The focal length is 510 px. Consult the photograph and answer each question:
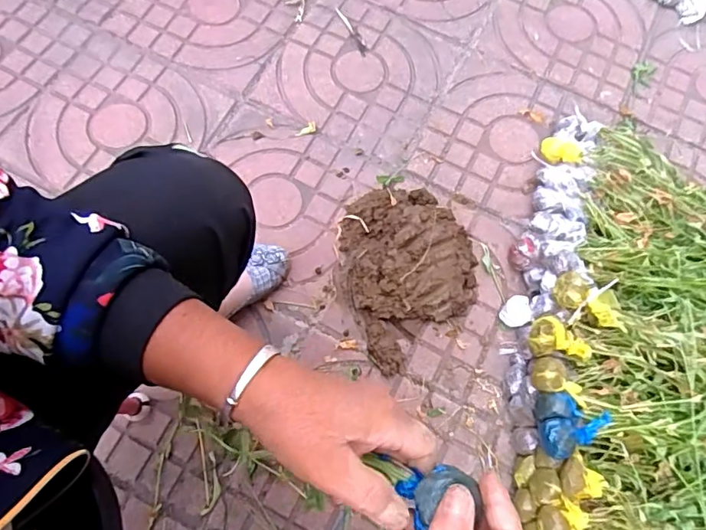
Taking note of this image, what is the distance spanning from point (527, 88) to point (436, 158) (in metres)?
0.232

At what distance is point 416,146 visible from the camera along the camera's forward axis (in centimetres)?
88.9

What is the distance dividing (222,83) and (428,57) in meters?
0.378

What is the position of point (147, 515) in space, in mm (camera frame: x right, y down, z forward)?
(-273, 331, 681)

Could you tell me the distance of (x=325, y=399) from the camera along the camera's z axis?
0.287 metres

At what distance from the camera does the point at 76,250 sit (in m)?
0.295

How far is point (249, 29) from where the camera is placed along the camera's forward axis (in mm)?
943

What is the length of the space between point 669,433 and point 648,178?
0.387m

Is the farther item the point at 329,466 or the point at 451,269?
the point at 451,269

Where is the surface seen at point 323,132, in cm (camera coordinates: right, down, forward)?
(-5.1, -22.9, 88.5)

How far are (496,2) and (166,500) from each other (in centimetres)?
103.1

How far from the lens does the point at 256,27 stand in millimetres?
945

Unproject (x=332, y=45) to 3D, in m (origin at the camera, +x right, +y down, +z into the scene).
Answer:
(-0.037, -0.400, 0.938)

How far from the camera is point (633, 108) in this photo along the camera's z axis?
0.934 meters

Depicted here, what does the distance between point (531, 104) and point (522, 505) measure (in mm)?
664

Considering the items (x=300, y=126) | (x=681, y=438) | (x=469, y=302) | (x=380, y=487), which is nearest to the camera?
(x=380, y=487)

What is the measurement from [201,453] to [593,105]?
2.892ft

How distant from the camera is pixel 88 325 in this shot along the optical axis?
285mm

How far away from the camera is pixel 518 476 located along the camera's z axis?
69.4 centimetres

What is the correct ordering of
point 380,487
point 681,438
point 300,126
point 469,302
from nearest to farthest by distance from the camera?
point 380,487 → point 681,438 → point 469,302 → point 300,126

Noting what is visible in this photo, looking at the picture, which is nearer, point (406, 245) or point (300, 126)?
point (406, 245)

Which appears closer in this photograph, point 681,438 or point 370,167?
point 681,438

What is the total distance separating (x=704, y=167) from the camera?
0.896 metres
